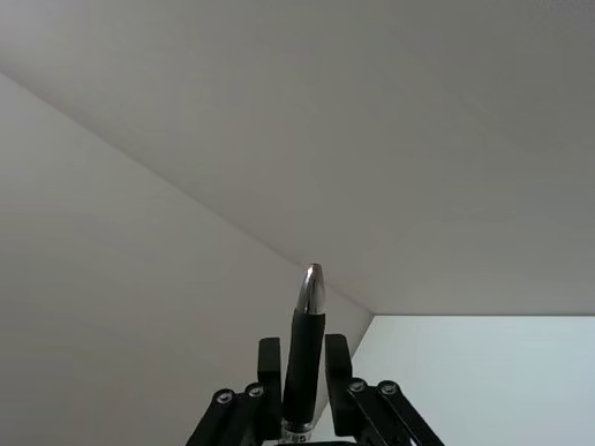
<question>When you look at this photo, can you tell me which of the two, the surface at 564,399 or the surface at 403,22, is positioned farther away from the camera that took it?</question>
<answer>the surface at 564,399</answer>
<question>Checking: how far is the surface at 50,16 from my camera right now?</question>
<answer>480 mm</answer>
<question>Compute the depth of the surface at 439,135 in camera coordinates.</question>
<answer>306 mm</answer>
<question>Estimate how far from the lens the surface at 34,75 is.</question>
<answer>692 mm</answer>
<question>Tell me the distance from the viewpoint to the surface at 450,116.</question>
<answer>285 mm</answer>
